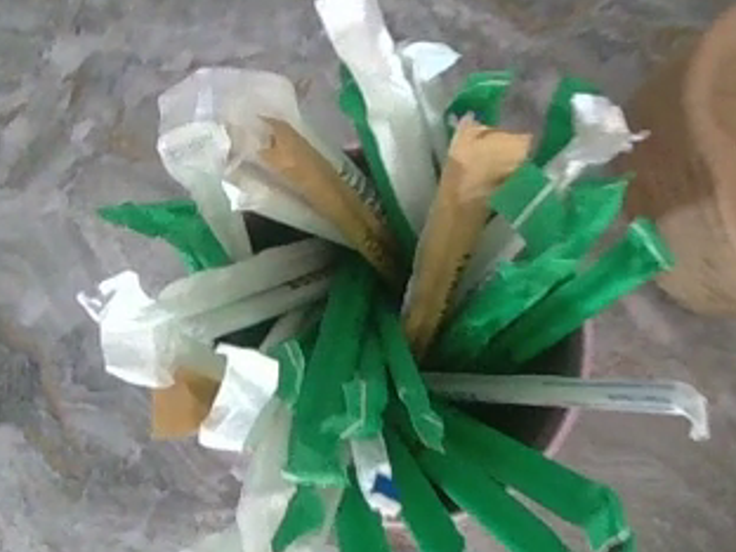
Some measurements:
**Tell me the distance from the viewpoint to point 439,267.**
230mm.

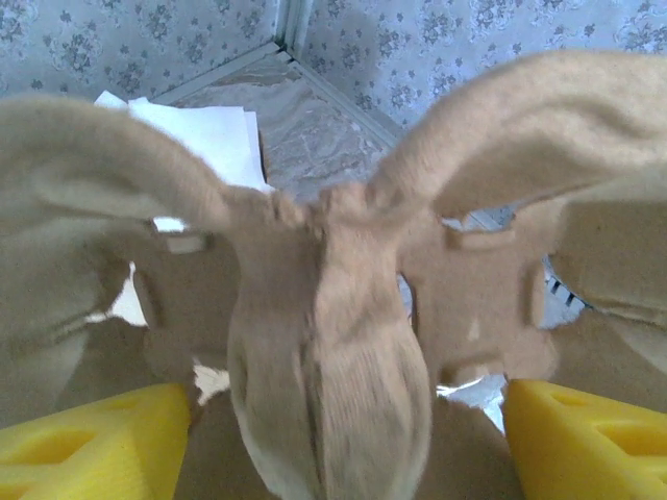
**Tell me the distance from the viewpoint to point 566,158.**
66mm.

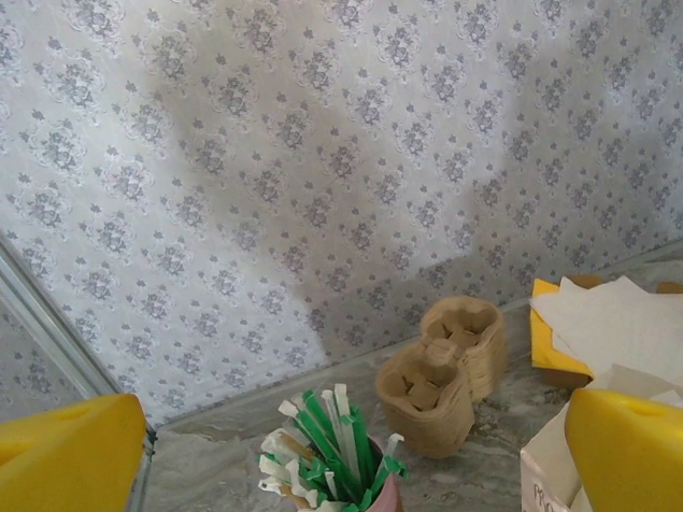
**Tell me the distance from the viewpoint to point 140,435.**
95mm.

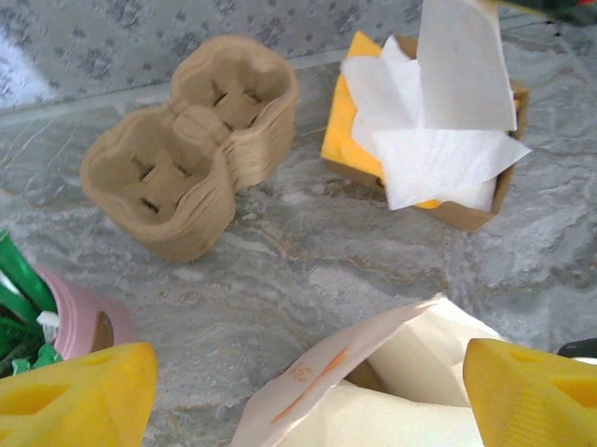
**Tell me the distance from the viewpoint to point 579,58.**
663mm.

